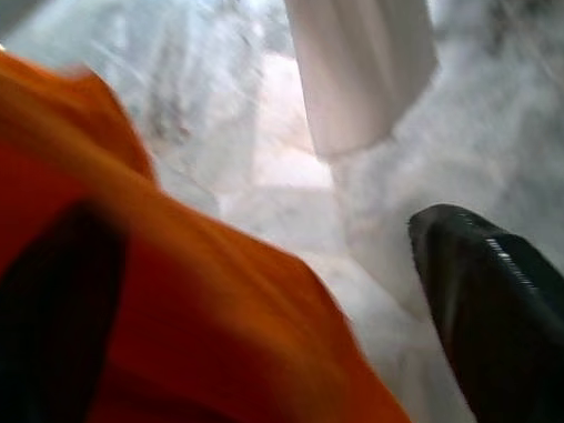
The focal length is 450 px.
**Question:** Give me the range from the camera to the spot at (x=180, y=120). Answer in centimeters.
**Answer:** 105.9 centimeters

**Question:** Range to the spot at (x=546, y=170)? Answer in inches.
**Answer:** 30.5 inches

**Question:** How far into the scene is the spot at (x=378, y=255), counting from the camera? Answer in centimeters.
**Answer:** 77.0 centimeters

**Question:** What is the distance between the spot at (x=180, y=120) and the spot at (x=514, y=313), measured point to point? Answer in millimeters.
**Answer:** 1057 millimeters

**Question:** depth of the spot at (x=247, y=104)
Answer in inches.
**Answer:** 40.1 inches

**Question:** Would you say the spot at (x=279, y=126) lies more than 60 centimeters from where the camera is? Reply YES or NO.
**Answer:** YES

